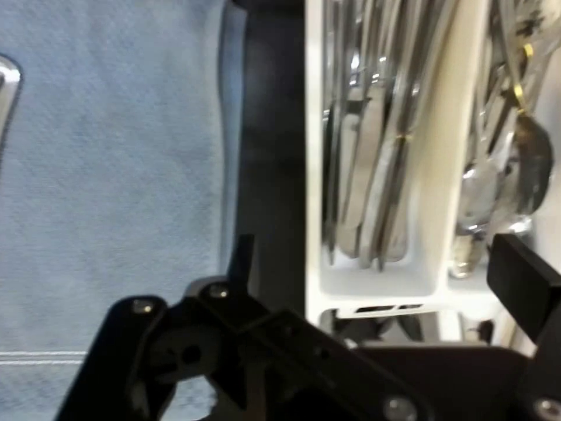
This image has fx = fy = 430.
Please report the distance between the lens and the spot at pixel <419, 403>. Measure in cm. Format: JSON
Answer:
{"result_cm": 6.9}
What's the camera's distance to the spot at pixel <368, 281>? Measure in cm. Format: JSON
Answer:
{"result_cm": 32.2}
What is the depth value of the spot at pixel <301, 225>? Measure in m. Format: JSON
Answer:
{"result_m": 0.317}
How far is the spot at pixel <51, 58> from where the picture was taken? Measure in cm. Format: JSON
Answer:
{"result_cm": 26.4}
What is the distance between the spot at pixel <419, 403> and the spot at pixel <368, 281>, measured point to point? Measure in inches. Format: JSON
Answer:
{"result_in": 10.1}
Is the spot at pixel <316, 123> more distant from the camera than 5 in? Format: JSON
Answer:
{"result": true}
